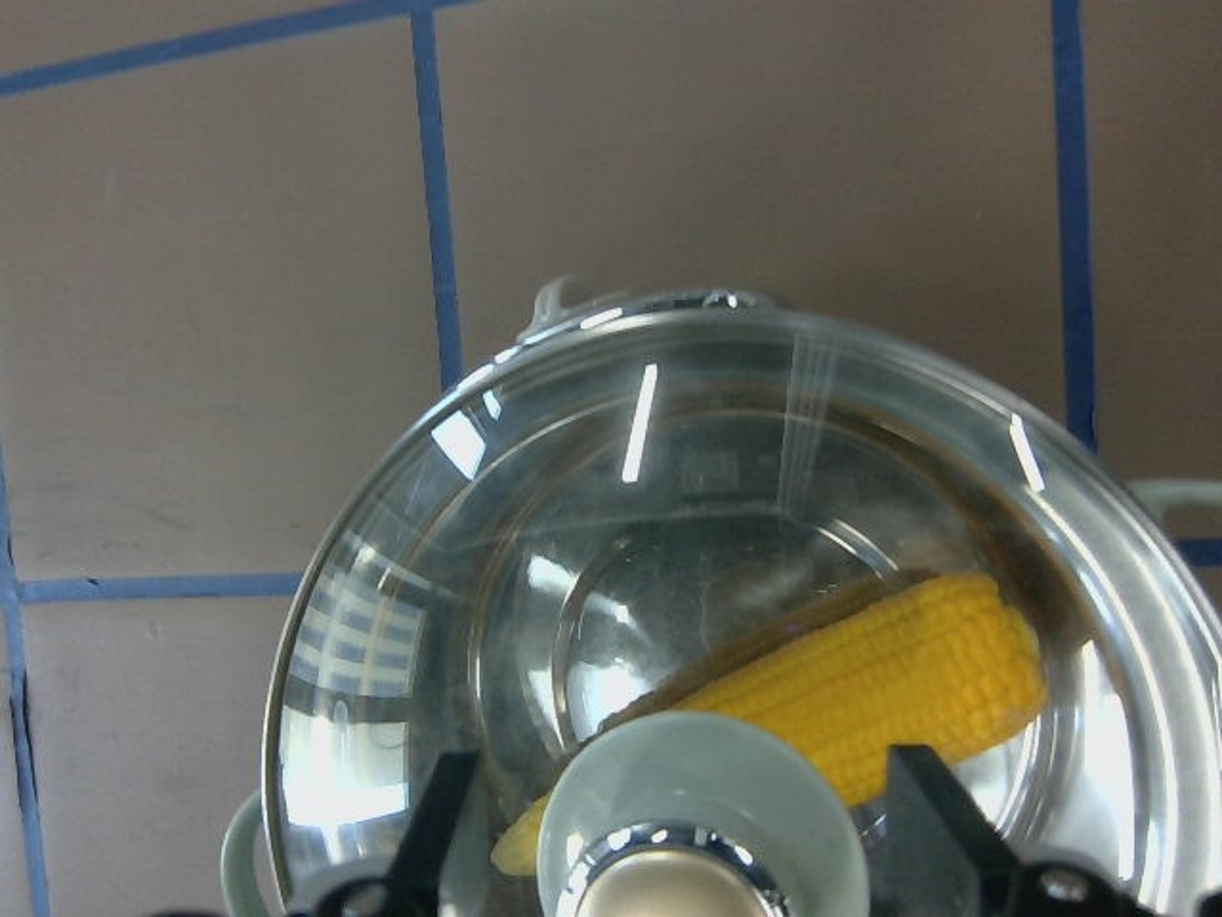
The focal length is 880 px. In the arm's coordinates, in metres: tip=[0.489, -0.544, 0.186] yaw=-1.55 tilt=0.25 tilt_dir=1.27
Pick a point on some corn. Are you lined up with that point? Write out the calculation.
Corn: at (930, 667)
Where the gripper would land: (694, 757)
Gap right in the image ≈ 0.053 m
Gap up in the image ≈ 0.000 m
Image right, in the arm's axes = (cos(yaw), sin(yaw)) = (cos(-1.55), sin(-1.55)) = (0.021, -1.000)
Image up, in the arm's axes = (-sin(yaw), cos(yaw)) = (1.000, 0.021)
Move = gap right · image right + gap up · image up = 0.053 · (0.021, -1.000) + 0.000 · (1.000, 0.021) = (0.001, -0.053) m
New position = tip + move = (0.489, -0.544) + (0.001, -0.053) = (0.490, -0.597) m
Distance to move = √(0.001² + (-0.053)²) = 0.053 m
Lined up (within 0.02 m)? 0.053 ≥ 0.02, so no
